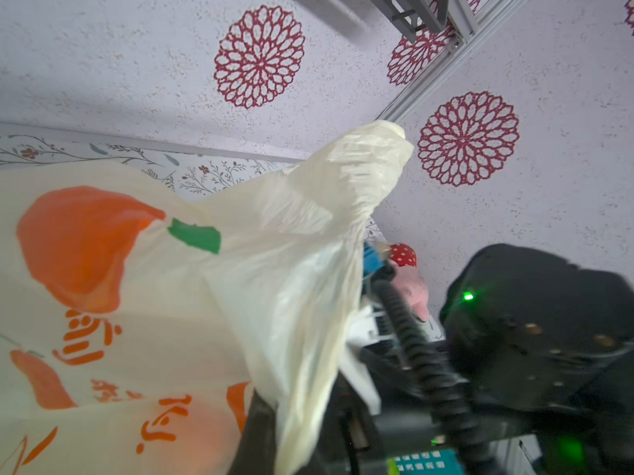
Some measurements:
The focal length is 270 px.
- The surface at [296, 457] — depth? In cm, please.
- Approx. 6.6 cm.
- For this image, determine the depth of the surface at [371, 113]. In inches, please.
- Approx. 30.2 in.
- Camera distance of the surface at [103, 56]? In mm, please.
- Approx. 311 mm.
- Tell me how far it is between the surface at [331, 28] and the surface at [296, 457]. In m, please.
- Approx. 0.569 m.
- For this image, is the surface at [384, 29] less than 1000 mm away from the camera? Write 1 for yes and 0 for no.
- 1
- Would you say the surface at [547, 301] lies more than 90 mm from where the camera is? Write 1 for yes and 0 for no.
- 1
